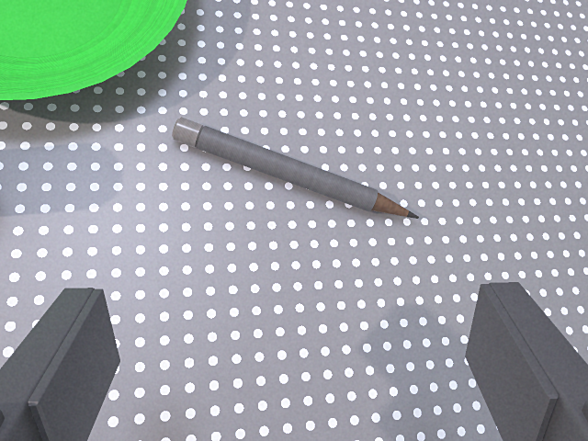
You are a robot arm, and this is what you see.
Looking at this photo, what's the depth of the surface at 50,278? Roughly is fine.
approximately 19 centimetres

I want to know how far the surface at 479,276 is from the surface at 553,61. Roughly is fine.
approximately 15 centimetres

40 centimetres — is the marker seen at 284,167 closer than that to the camera?
yep

Estimate how far from the lens the surface at 129,352 is. Roughly is fine.
approximately 19 centimetres

If you measured straight from the marker seen at 284,167 to the surface at 554,137 with a ruler, what would you get? Roughly is fine.
approximately 16 centimetres

Which has the lower depth value, the surface at 392,275 or the surface at 553,61?
the surface at 392,275

From the camera, how far is the surface at 554,137? Roughly is fine.
approximately 27 centimetres

In terms of distance from the camera, does the surface at 479,276 exceed the surface at 118,408?
yep

